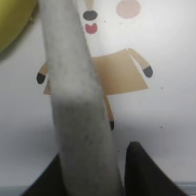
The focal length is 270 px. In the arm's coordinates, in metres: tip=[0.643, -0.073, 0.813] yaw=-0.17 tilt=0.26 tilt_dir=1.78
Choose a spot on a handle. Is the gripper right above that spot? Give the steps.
Handle: pixel (75, 99)
Going straight down, the gripper lands at: (102, 167)
Offset right in the picture ≈ -0.006 m
Offset up in the picture ≈ 0.035 m
Picture right, in the arm's axes = (cos(yaw), sin(yaw)) = (cos(-0.17), sin(-0.17)) = (0.986, -0.169)
Picture up, in the arm's axes = (-sin(yaw), cos(yaw)) = (0.169, 0.986)
Move = offset right × picture right + offset up × picture up = -0.006 × (0.986, -0.169) + 0.035 × (0.169, 0.986) = (0.000, 0.036) m
New position = tip + move = (0.643, -0.073) + (0.000, 0.036) = (0.643, -0.037) m
Distance to move = √(0.000² + 0.036²) = 0.036 m
Lined up (within 0.02 m)? 0.036 ≥ 0.02, so no
